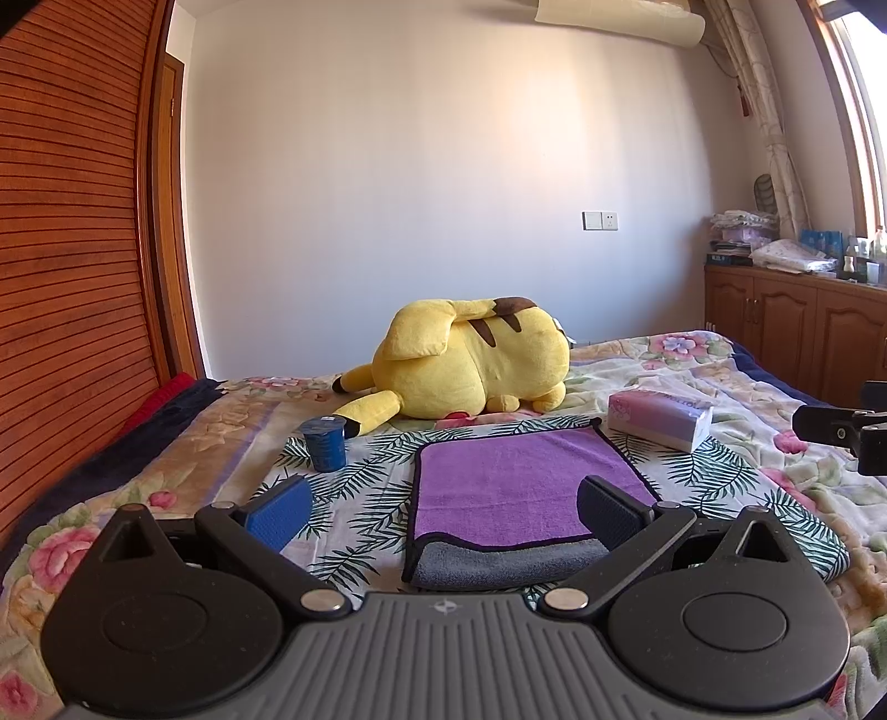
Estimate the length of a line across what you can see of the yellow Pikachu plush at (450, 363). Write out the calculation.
Actual size ≈ 20.8 cm
Edges: (442, 299), (456, 412)
Size in the image = √((456 - 442)² + (412 - 299)²) = 114 px
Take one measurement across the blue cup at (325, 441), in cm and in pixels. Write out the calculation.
Actual size ≈ 7.8 cm
Edges: (320, 416), (331, 471)
Size in the image = √((331 - 320)² + (471 - 416)²) = 56 px
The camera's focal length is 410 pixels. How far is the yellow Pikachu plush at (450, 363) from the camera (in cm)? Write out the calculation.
Distance from the camera = focal length × actual size / size in the image = 410 × 20.8 / 114 = 74.8 cm
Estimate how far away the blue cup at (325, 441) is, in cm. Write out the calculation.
Distance from the camera = focal length × actual size / size in the image = 410 × 7.8 / 56 = 57.1 cm
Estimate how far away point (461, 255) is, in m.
1.654
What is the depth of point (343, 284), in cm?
167.4
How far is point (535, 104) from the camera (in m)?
1.456
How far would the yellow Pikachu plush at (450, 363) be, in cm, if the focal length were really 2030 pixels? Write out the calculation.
Distance from the camera = focal length × actual size / size in the image = 2030 × 20.8 / 114 = 370.4 cm
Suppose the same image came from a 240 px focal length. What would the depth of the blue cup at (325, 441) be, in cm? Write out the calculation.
Distance from the camera = focal length × actual size / size in the image = 240 × 7.8 / 56 = 33.4 cm
